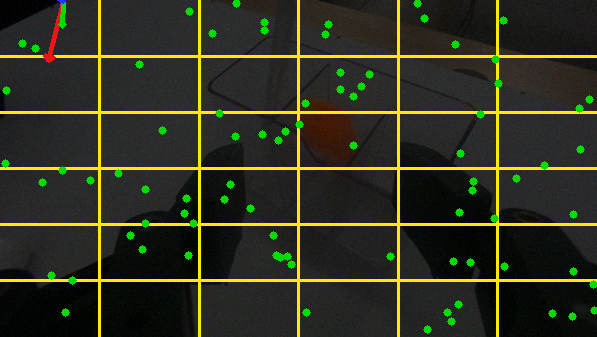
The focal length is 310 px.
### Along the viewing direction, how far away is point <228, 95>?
18.0 centimetres

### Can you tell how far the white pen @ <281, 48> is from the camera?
18.0 centimetres

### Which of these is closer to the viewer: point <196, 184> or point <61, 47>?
Point <196, 184>

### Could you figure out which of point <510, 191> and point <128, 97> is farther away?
Point <128, 97>

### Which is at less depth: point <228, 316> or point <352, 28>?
Point <228, 316>

